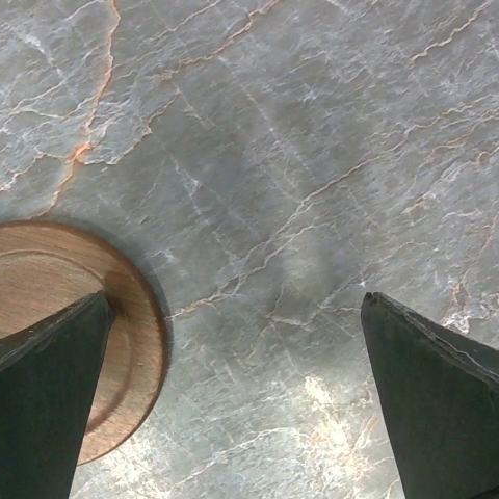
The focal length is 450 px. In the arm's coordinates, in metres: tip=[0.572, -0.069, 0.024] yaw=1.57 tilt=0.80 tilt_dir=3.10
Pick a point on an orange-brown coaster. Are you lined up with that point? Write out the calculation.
Orange-brown coaster: pixel (28, 265)
Going straight down, the gripper lands at: (233, 294)
Offset right in the picture ≈ -0.070 m
Offset up in the picture ≈ 0.012 m
Picture right, in the arm's axes = (cos(yaw), sin(yaw)) = (cos(1.57), sin(1.57)) = (0.001, 1.000)
Picture up, in the arm's axes = (-sin(yaw), cos(yaw)) = (-1.000, 0.001)
Move = offset right × picture right + offset up × picture up = -0.070 × (0.001, 1.000) + 0.012 × (-1.000, 0.001) = (-0.012, -0.070) m
Target = tip + move = (0.572, -0.069) + (-0.012, -0.070) = (0.560, -0.139) m
Length of the move = √((-0.012)² + (-0.070)²) = 0.071 m
Lined up (within 0.02 m)? 0.071 ≥ 0.02, so no
